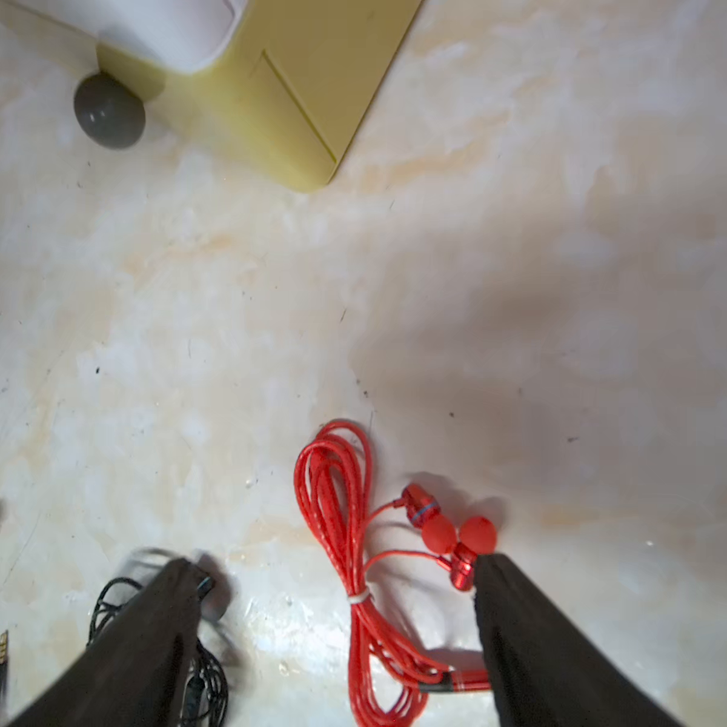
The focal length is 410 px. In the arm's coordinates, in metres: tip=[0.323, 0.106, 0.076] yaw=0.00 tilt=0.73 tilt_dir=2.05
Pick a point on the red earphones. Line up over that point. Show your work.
Red earphones: pixel (331, 503)
Where the gripper would land: (400, 527)
Gap right in the picture ≈ -0.026 m
Gap up in the picture ≈ 0.008 m
Picture right, in the arm's axes = (cos(yaw), sin(yaw)) = (cos(0.00), sin(0.00)) = (1.000, 0.000)
Picture up, in the arm's axes = (-sin(yaw), cos(yaw)) = (0.000, 1.000)
Move = gap right · picture right + gap up · picture up = -0.026 · (1.000, 0.000) + 0.008 · (0.000, 1.000) = (-0.026, 0.008) m
New position = tip + move = (0.323, 0.106) + (-0.026, 0.008) = (0.297, 0.114) m
Length of the move = √((-0.026)² + 0.008²) = 0.027 m
Lined up before moving (within 0.02 m)? 0.027 ≥ 0.02, so no
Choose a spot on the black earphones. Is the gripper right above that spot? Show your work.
Black earphones: pixel (213, 689)
Where the gripper would land: (400, 527)
Gap right in the picture ≈ -0.078 m
Gap up in the picture ≈ -0.064 m
Picture right, in the arm's axes = (cos(yaw), sin(yaw)) = (cos(0.00), sin(0.00)) = (1.000, 0.000)
Picture up, in the arm's axes = (-sin(yaw), cos(yaw)) = (0.000, 1.000)
Move = gap right · picture right + gap up · picture up = -0.078 · (1.000, 0.000) + (-0.064) · (0.000, 1.000) = (-0.078, -0.064) m
New position = tip + move = (0.323, 0.106) + (-0.078, -0.064) = (0.245, 0.042) m
Length of the move = √((-0.078)² + (-0.064)²) = 0.101 m
Lined up (within 0.02 m)? 0.101 ≥ 0.02, so no
